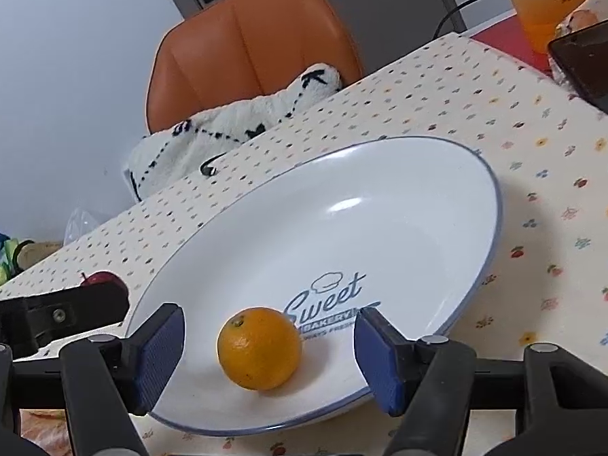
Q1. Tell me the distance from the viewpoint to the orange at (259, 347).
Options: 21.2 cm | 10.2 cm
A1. 21.2 cm

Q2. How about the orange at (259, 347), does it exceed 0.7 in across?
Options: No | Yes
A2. Yes

